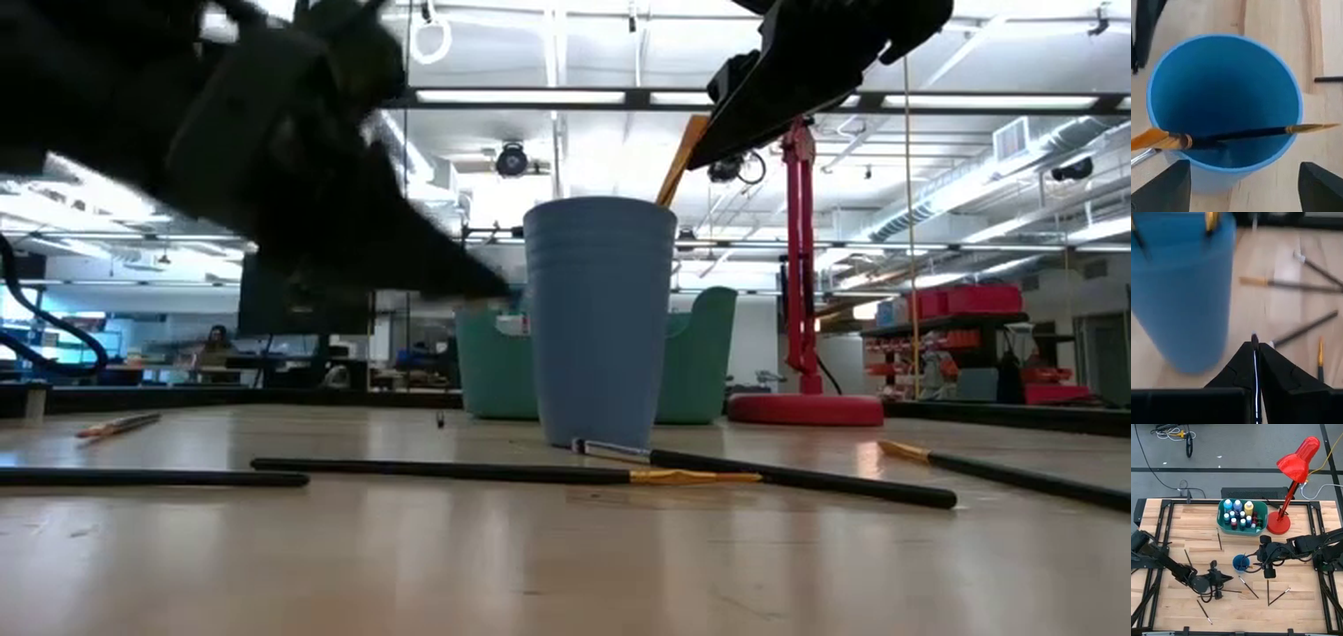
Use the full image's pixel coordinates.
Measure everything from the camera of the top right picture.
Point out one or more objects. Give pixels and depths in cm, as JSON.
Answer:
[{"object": "blue cup", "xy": [1224, 109], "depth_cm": 23.8}]

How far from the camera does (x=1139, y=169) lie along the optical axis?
0.260m

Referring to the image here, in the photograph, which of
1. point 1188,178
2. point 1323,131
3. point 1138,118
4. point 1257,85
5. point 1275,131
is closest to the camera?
point 1188,178

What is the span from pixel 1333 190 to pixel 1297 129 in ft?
0.254

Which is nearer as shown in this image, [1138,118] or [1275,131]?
[1275,131]

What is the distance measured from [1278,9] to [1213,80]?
207mm

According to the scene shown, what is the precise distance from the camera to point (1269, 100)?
20.2 centimetres

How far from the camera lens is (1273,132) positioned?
16.9cm

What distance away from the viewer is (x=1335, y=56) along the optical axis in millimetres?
365

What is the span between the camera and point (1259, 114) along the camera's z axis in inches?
8.44

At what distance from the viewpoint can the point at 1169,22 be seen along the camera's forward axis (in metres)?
0.342

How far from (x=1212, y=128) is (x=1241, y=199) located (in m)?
0.068

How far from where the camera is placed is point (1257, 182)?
276mm

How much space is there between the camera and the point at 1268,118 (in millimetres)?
206

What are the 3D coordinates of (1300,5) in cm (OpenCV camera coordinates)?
(7.7, -12.3, 39.3)

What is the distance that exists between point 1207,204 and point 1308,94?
6.21 inches

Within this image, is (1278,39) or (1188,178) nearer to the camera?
(1188,178)

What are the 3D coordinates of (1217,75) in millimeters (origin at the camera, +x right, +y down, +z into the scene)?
(-13, -20, 209)
